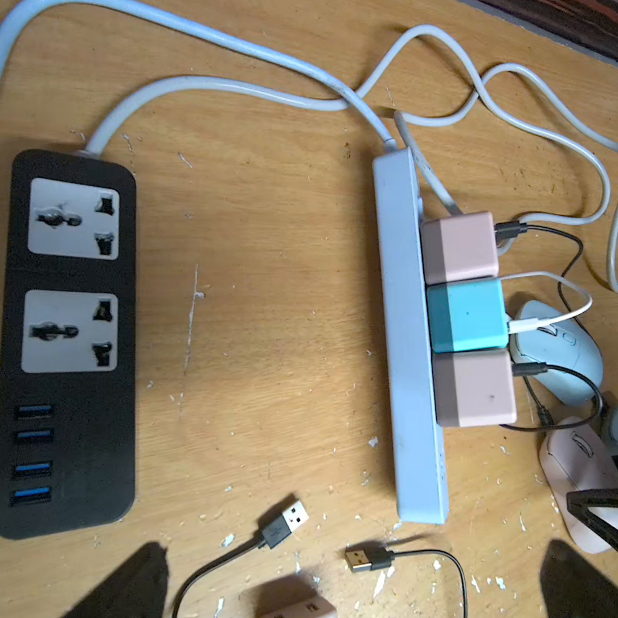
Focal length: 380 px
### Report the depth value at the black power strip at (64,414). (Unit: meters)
0.158 m

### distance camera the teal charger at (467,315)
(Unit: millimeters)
229 mm

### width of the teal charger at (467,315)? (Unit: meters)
0.044 m

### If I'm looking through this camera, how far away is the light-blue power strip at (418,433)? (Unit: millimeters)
222 mm

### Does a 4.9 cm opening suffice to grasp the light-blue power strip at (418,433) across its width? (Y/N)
Y

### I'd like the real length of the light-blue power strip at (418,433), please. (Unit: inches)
8.6 in

